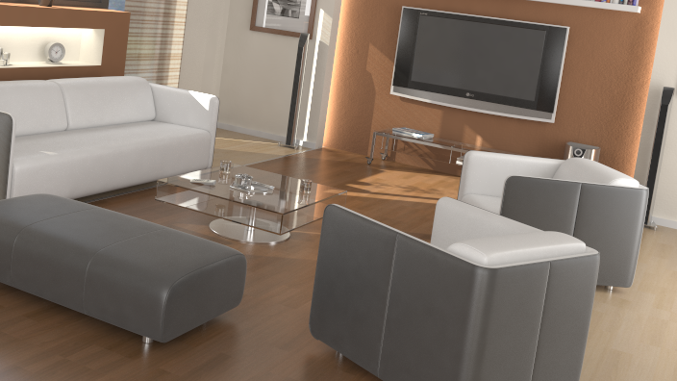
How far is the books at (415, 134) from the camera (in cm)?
823.3
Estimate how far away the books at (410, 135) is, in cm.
823.5
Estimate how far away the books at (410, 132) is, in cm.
823.2
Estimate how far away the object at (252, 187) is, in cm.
539.9
